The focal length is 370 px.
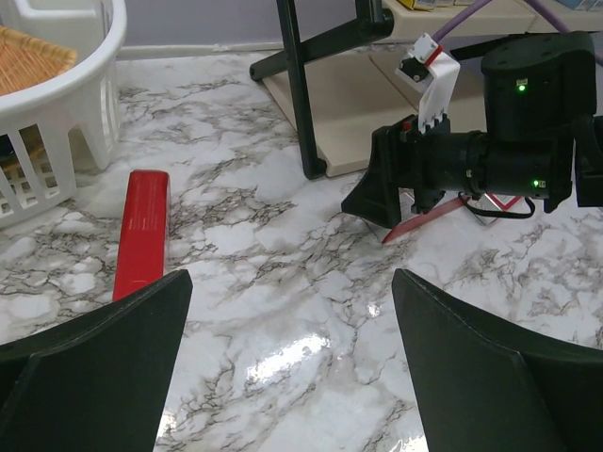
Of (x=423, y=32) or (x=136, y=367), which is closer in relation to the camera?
(x=136, y=367)

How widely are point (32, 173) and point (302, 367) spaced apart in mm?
310

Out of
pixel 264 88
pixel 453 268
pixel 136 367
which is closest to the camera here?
pixel 136 367

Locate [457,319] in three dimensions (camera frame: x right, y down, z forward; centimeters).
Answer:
(3.8, 2.2, 9.1)

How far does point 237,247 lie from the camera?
16.77 inches

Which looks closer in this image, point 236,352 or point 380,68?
point 236,352

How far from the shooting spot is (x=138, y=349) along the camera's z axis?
103 mm

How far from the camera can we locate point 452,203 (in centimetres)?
56.1

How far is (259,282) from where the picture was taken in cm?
40.9

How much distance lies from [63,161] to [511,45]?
1.308ft

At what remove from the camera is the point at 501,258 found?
0.531 metres

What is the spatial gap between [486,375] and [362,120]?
551mm

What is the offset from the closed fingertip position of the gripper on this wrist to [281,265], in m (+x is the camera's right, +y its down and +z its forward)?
(-0.020, 0.021, 0.279)

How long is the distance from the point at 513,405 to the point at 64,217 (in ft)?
1.441

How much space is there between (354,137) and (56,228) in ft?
1.310

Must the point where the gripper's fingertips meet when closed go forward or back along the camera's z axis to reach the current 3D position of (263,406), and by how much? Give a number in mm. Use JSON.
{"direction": "forward", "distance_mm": 191}

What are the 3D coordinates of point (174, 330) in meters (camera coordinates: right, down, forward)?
(-0.046, 0.036, 0.131)

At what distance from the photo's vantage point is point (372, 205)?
1.296ft

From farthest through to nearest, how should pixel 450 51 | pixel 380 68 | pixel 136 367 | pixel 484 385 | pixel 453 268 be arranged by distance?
pixel 450 51, pixel 380 68, pixel 453 268, pixel 136 367, pixel 484 385

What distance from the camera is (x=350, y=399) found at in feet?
1.197

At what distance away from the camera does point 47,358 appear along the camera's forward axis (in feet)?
0.222

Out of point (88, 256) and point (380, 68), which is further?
point (380, 68)

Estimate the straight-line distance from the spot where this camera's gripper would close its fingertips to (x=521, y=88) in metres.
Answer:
0.227

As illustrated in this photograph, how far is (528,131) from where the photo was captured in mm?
275

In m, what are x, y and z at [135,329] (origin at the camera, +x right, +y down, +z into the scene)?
(-0.047, 0.027, 0.102)

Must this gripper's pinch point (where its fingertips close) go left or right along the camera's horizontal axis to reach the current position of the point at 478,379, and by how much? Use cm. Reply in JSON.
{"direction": "right", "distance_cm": 4.3}

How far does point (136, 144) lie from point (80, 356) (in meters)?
0.448
